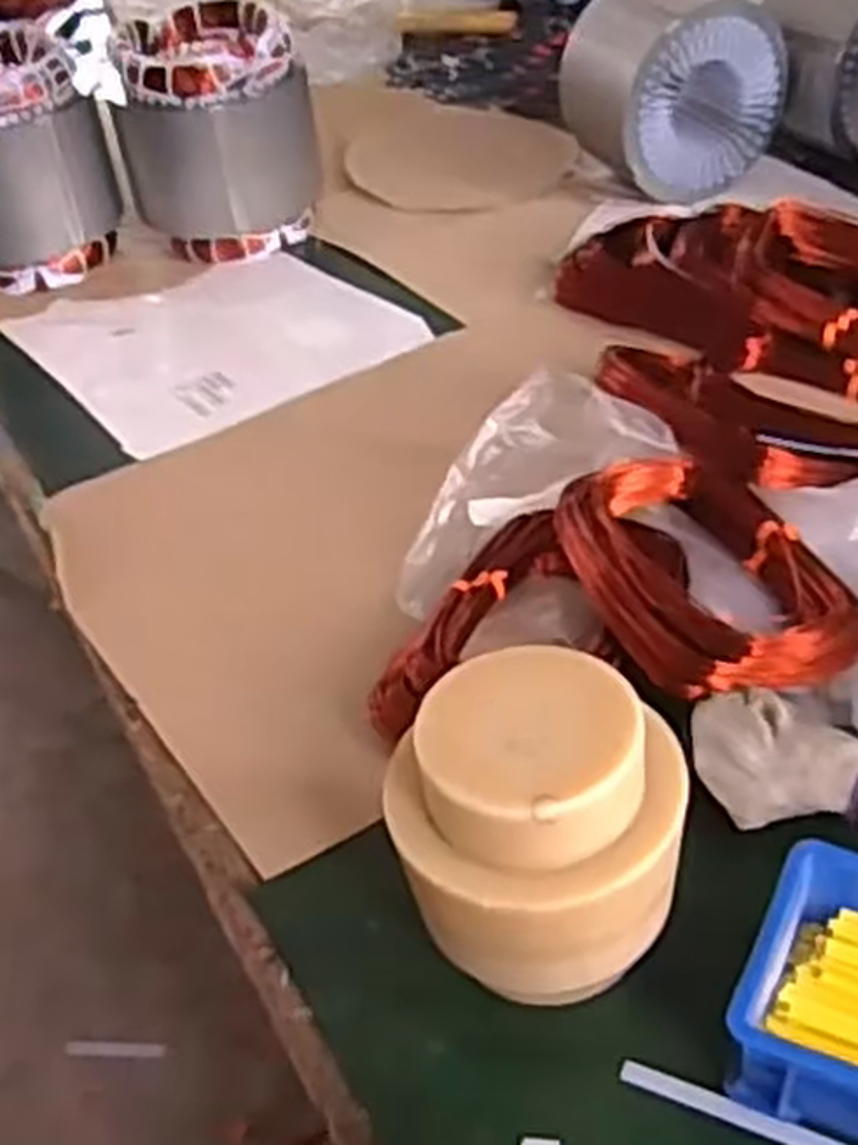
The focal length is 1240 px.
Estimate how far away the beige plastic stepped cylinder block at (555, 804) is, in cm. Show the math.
Edges: (535, 645), (535, 1008)
Physical span ~ 14.1 cm
Span in pixels = 1008 - 645 = 363 px
Depth = focal length * physical span / span in pixels = 1240 * 14.1 / 363 = 48.2 cm
